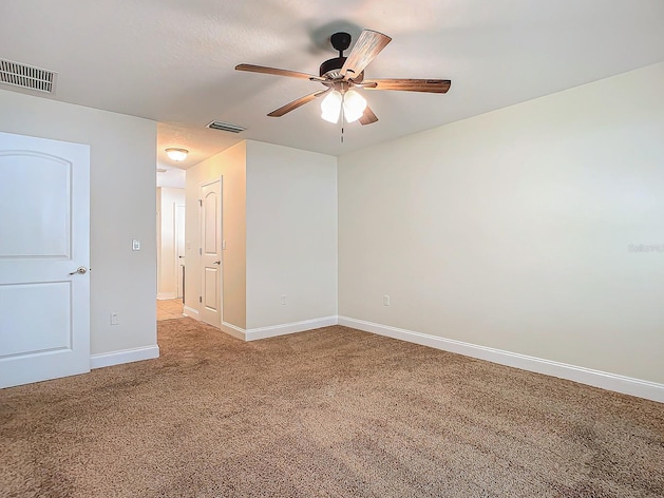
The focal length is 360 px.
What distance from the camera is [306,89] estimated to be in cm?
299

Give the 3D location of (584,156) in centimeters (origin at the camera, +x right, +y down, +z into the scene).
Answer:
(213, -78, 304)

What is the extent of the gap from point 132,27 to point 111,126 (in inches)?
67.6

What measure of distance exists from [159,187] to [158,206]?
1.38 feet

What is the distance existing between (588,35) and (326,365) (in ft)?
10.7

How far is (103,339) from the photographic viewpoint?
349 centimetres

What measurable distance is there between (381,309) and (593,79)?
319cm

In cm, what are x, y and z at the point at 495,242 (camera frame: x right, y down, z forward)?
(164, -7, 362)

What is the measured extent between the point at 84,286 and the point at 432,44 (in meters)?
3.52

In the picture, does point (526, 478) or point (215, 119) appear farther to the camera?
point (215, 119)

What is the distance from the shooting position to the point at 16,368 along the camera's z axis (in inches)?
118

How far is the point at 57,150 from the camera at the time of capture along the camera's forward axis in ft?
10.5

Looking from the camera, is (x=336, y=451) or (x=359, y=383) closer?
(x=336, y=451)

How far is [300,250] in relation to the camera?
4.97 meters

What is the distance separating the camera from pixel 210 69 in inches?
105

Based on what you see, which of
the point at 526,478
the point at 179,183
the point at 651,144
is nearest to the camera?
the point at 526,478

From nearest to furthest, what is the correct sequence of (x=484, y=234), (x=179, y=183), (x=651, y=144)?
(x=651, y=144), (x=484, y=234), (x=179, y=183)

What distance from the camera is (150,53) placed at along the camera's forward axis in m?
2.44

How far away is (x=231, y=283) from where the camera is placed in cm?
471

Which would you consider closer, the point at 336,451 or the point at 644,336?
the point at 336,451

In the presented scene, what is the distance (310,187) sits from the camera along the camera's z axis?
5.08 meters

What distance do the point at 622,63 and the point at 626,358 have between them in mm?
2233

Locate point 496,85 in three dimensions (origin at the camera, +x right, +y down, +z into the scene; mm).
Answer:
(1377, -1365, 3009)
